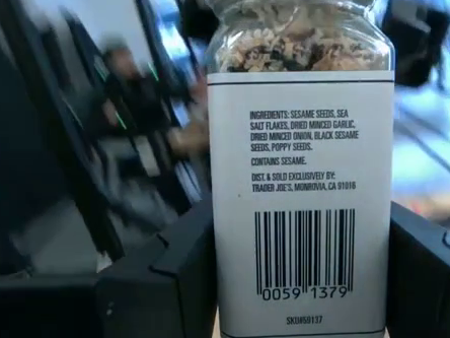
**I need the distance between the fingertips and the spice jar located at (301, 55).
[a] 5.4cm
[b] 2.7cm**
a

